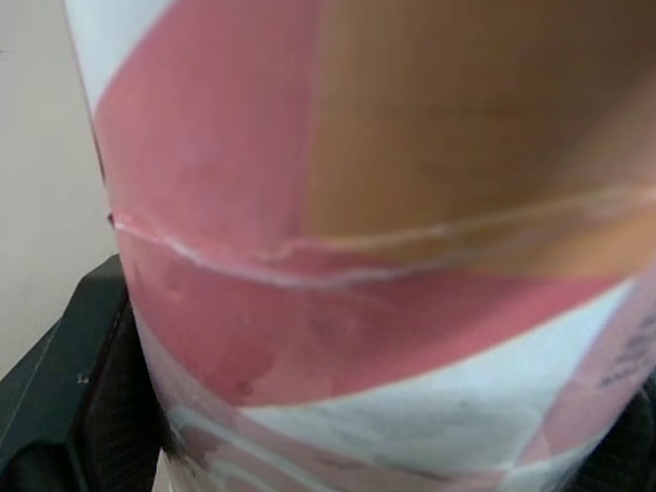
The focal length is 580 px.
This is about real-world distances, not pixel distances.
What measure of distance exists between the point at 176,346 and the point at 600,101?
0.046 meters

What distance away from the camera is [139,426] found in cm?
7.1

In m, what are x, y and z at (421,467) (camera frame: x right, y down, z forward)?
(0.009, 0.022, 0.060)

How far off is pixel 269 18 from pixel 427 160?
0.057 ft

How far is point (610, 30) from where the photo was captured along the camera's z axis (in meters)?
0.044

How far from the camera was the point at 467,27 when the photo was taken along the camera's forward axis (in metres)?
0.043

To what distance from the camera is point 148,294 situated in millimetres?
60

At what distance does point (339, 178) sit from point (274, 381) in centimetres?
2.1

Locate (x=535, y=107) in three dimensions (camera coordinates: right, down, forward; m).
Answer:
(0.017, -0.011, 0.046)

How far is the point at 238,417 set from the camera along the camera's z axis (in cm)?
6.1

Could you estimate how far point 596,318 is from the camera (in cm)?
5.8

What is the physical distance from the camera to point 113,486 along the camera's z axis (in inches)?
2.54

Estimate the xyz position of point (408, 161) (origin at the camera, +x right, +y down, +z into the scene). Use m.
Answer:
(0.007, -0.007, 0.049)

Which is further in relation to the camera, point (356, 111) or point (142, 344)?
point (142, 344)

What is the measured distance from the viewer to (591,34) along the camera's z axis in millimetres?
44

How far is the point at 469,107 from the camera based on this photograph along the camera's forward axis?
0.046 metres

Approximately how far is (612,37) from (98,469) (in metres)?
0.063

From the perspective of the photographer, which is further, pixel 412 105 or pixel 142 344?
pixel 142 344

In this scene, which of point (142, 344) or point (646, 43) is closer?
point (646, 43)

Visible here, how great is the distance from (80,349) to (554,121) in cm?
5.3
